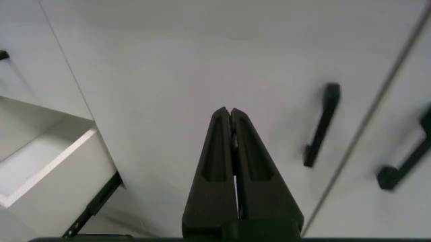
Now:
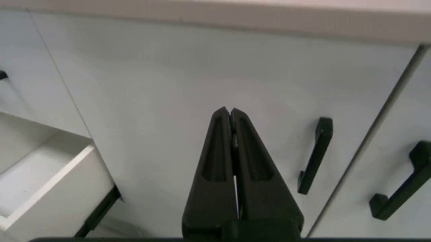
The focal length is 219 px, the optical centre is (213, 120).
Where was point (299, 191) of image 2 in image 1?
[305, 165]
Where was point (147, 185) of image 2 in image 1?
[149, 168]
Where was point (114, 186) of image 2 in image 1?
[116, 172]
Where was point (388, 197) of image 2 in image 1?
[397, 169]
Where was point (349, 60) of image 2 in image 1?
[358, 16]
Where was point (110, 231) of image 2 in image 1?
[112, 222]
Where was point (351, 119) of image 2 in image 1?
[360, 83]
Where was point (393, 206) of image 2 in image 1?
[402, 175]
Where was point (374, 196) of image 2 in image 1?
[383, 170]
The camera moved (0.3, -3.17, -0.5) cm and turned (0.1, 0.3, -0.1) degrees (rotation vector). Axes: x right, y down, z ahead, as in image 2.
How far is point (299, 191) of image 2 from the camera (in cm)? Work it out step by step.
Same point in image 1: (305, 165)
Lens distortion: small
Without the rotation = (305, 165) rotated by (-0.1, -0.3, 0.1) degrees = (304, 165)
Parallax in y = 165 - 191 = -26 px
Pixels from centre = 165 - 120 = 45 px
Depth = (focal length · move down - pixels from centre · move ahead) / parallax = (219 · (-3.17) - 45 · (-0.5)) / (-26) = (-694.23 - (-22.5)) / (-26) = -671.73 / (-26) = 25.8 cm
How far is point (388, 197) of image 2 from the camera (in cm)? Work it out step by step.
Same point in image 1: (397, 169)
Lens distortion: small
Without the rotation = (397, 169) rotated by (-0.1, -0.3, 0.1) degrees = (395, 170)
Parallax in y = 170 - 197 = -27 px
Pixels from centre = 170 - 120 = 50 px
Depth = (focal length · move down - pixels from centre · move ahead) / parallax = (219 · (-3.17) - 50 · (-0.5)) / (-27) = (-694.23 - (-25)) / (-27) = -669.23 / (-27) = 24.8 cm
